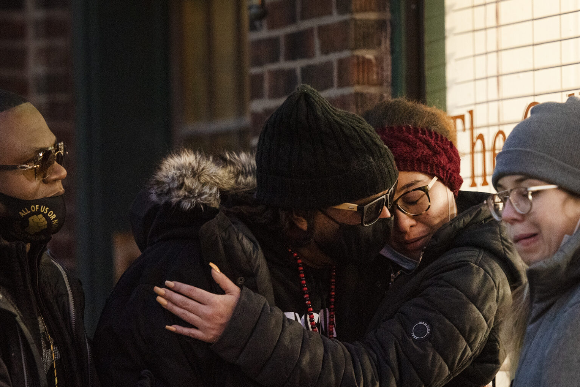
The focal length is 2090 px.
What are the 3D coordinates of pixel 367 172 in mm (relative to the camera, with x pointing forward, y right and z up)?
(4996, 186, 49)

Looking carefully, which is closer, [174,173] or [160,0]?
[174,173]

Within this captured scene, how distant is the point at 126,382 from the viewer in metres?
4.97

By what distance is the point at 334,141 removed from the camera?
196 inches

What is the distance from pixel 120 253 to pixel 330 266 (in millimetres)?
4627

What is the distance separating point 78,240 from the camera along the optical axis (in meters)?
9.93

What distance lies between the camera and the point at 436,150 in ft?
17.8

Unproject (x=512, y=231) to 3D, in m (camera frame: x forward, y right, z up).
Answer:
(4.45, 0.47, -0.08)

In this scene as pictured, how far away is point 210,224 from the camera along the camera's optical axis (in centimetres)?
501

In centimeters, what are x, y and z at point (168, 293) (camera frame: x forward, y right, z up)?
(485, -28, -23)

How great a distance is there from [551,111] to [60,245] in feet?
18.9

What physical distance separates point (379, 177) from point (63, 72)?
5145 mm

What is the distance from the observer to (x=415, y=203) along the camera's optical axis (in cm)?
541

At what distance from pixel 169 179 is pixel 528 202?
1252mm

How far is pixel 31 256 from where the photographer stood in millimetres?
5016

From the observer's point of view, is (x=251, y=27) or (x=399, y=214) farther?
(x=251, y=27)

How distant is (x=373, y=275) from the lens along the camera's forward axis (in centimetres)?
550

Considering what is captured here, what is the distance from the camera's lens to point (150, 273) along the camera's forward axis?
5.07 metres

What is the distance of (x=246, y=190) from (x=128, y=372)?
0.64 metres

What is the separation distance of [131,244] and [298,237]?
468cm

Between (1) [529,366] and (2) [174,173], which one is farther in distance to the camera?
(2) [174,173]

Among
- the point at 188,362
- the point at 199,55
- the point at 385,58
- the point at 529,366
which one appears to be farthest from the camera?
the point at 199,55

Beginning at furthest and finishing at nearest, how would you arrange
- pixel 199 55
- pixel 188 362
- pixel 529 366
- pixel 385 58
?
1. pixel 199 55
2. pixel 385 58
3. pixel 188 362
4. pixel 529 366
